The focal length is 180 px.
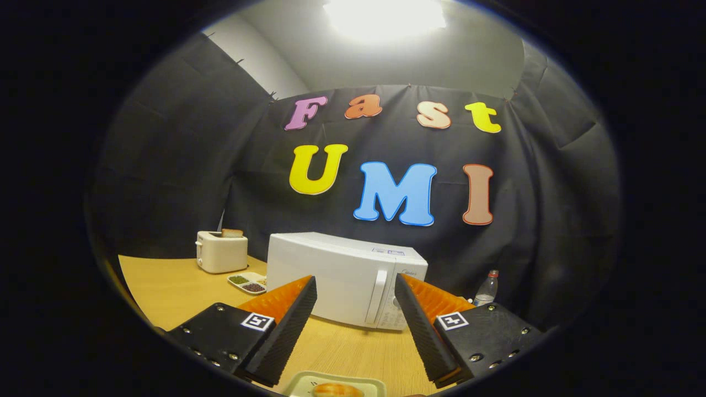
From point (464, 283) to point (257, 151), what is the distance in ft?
4.45

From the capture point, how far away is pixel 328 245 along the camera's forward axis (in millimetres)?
425

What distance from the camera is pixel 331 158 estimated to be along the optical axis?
84.0cm

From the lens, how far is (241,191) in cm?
89.6

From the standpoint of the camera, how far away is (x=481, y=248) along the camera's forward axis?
60.4 centimetres

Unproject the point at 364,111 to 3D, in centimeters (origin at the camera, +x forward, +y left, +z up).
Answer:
(88.1, -3.4, 60.4)

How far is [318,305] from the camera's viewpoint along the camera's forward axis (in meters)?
0.37

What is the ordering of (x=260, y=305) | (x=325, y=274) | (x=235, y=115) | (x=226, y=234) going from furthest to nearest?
1. (x=235, y=115)
2. (x=226, y=234)
3. (x=325, y=274)
4. (x=260, y=305)

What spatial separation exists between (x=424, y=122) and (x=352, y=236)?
0.72 meters

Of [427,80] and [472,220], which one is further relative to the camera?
[427,80]

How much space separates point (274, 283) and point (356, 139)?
783mm

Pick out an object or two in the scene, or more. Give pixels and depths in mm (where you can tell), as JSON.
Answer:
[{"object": "clear plastic bottle", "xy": [486, 289]}, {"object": "cream toaster", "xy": [222, 252], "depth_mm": 492}, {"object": "white microwave", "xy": [331, 270], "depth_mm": 379}, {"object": "small divided dish", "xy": [248, 283], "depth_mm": 479}, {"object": "wooden desk", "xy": [165, 286]}, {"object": "pale tray", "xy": [298, 383]}]

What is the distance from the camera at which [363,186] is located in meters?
0.77

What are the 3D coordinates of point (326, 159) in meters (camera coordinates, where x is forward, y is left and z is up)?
(0.847, 0.156, 0.257)

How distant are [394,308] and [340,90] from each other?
132.8 cm

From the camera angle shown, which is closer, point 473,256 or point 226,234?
point 226,234

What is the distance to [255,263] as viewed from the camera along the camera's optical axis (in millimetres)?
720

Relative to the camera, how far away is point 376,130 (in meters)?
0.82
